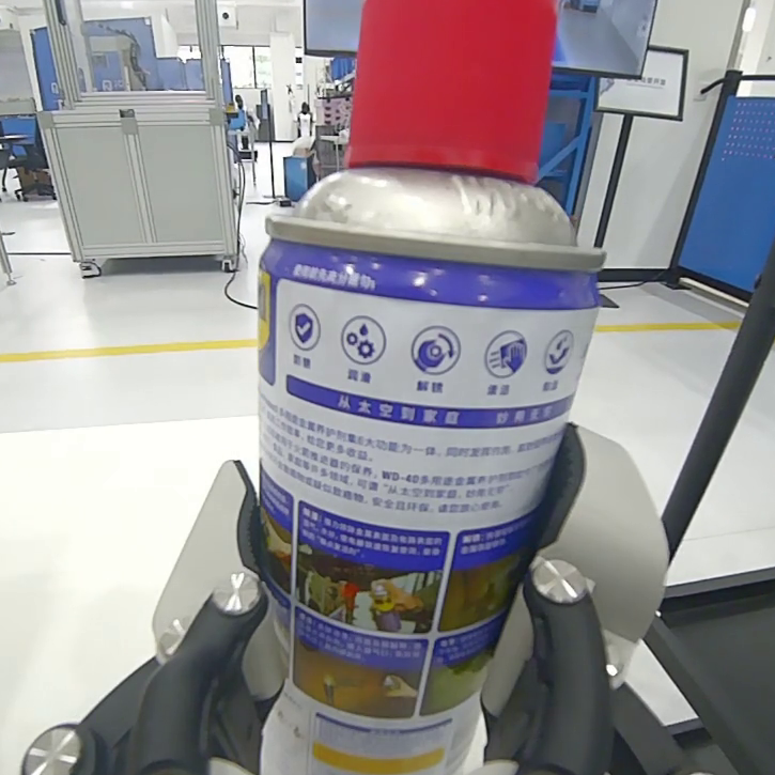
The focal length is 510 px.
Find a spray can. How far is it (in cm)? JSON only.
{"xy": [429, 303], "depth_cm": 6.9}
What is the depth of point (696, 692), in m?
0.443
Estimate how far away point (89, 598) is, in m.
0.270
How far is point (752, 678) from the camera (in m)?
0.452
